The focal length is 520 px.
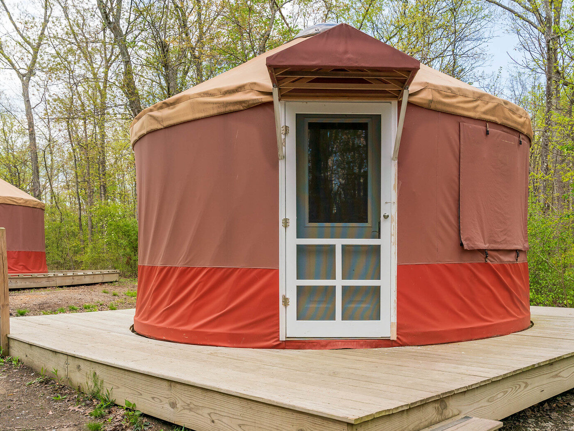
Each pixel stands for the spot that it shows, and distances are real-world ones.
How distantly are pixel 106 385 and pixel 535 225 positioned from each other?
541 centimetres

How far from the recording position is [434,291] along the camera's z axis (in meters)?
3.30

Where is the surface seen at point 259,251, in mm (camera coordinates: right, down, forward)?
(-168, 228, 3317)

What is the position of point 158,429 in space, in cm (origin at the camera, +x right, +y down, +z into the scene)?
(-61, 102, 256)

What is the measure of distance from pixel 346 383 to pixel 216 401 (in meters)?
0.57

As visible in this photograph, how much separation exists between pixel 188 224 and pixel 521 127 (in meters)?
2.59

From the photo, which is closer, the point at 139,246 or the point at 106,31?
the point at 139,246

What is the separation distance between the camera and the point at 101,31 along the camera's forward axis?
42.1ft

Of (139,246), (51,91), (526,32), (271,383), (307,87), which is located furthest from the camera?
(51,91)

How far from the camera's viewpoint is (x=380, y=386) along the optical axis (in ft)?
7.25

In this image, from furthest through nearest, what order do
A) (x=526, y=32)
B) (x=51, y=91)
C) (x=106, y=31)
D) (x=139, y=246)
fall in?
(x=51, y=91)
(x=106, y=31)
(x=526, y=32)
(x=139, y=246)

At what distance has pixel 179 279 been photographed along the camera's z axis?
3634mm

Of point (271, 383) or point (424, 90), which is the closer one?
point (271, 383)

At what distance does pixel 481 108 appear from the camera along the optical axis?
3.55 metres

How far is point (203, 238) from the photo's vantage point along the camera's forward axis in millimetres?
3526

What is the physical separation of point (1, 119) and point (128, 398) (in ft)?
59.6

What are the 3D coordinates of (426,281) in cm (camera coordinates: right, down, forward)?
(91, 43, 328)

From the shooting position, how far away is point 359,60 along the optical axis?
2702 millimetres

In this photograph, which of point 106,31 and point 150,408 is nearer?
point 150,408

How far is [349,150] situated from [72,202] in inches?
654

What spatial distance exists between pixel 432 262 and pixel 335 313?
2.32 feet

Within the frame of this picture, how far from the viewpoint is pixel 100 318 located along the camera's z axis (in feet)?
16.5

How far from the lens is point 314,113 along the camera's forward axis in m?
3.30
